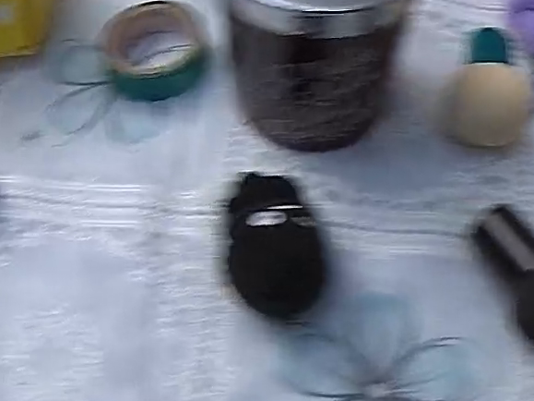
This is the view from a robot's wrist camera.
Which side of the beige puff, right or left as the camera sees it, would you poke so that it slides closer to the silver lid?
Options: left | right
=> right
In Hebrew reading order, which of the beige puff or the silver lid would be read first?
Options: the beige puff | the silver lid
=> the beige puff
